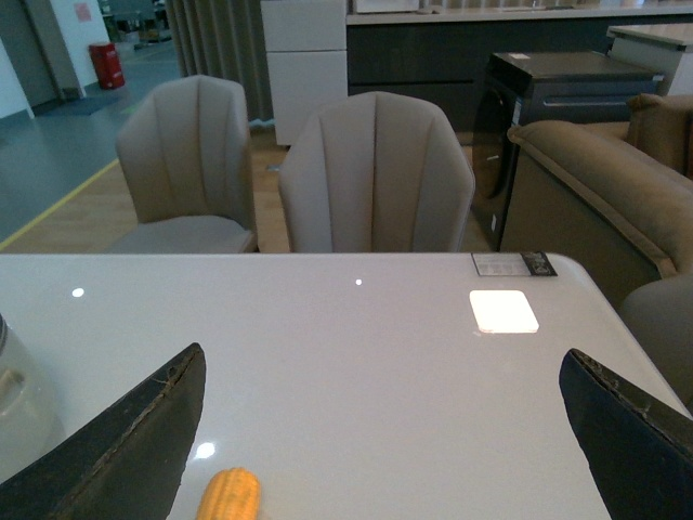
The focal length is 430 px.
The corn near (232, 493) lies ahead of the gripper tips, along the gripper axis, by 151 millimeters.
The alignment correction needed for the corn near (232, 493) in the gripper's frame is 110 millimeters to the left and 295 millimeters down.
